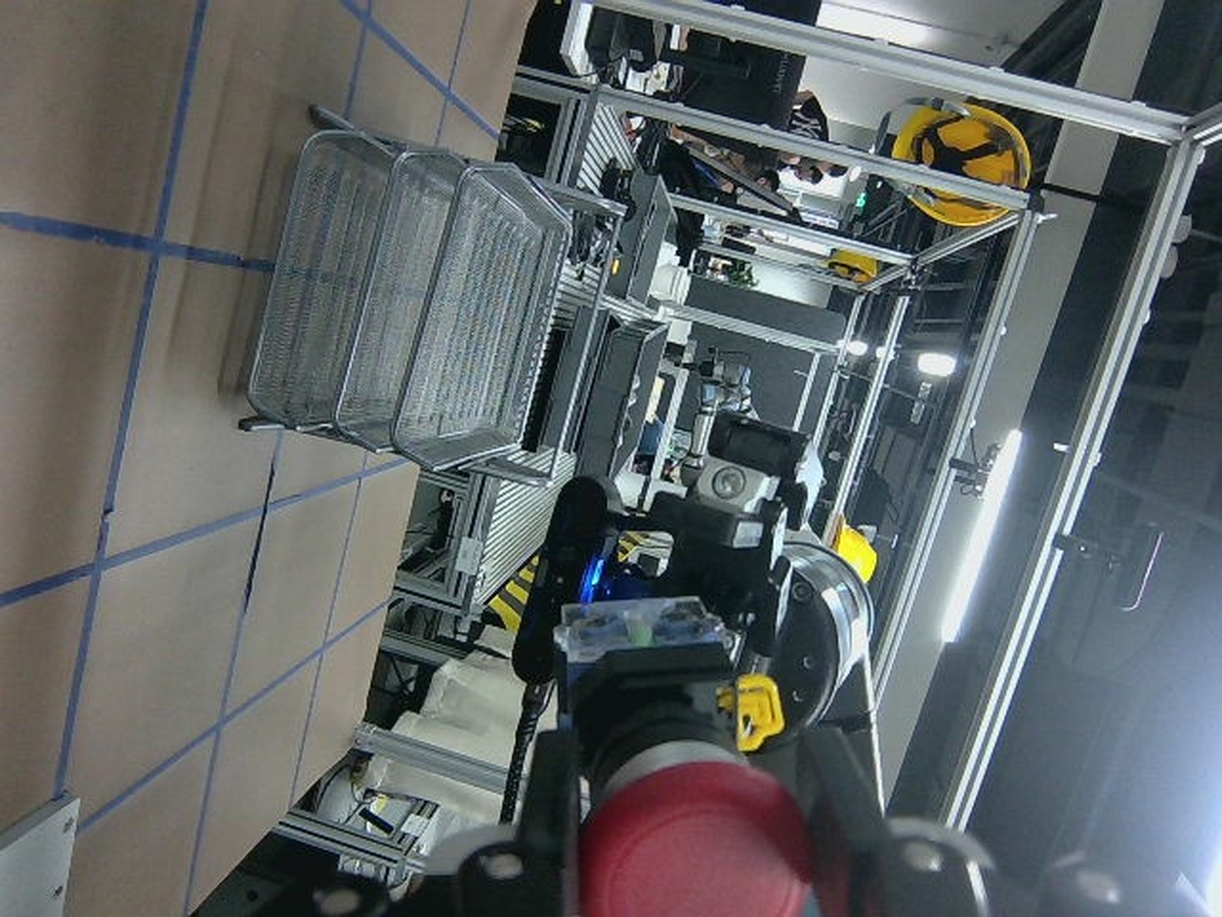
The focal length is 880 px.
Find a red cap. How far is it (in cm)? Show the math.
Pixel: (701, 839)
Edge pixels: (583, 839), (808, 839)
Span in the image = 808 - 583 = 225 px
Physical span ≈ 3.4 cm
Distance = focal length * physical span / span in the image = 880 * 3.4 / 225 = 13.3 cm
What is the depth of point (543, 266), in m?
1.02
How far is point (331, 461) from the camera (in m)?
1.03
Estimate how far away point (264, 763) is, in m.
1.08
